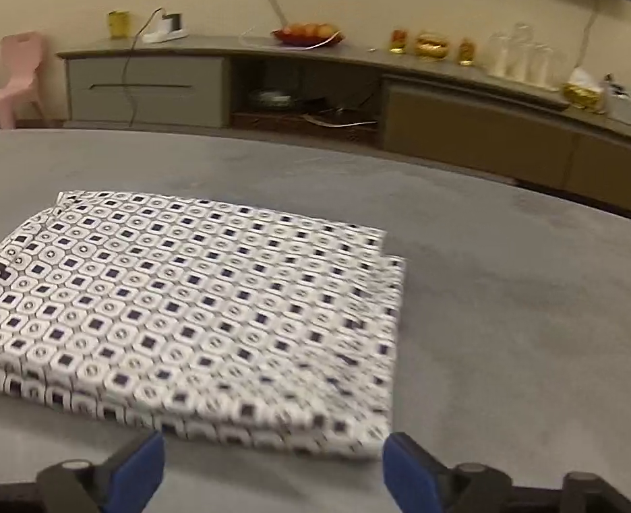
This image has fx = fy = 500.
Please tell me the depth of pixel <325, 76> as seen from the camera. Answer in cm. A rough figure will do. Close to 174cm.
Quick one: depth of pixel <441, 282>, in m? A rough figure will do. 0.35m.
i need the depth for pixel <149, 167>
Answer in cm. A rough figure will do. Depth: 51cm.
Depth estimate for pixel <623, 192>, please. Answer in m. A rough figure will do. Its depth is about 1.44m.
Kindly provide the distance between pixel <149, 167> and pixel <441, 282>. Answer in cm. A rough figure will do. I'd say 32cm.
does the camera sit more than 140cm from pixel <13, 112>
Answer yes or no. Yes
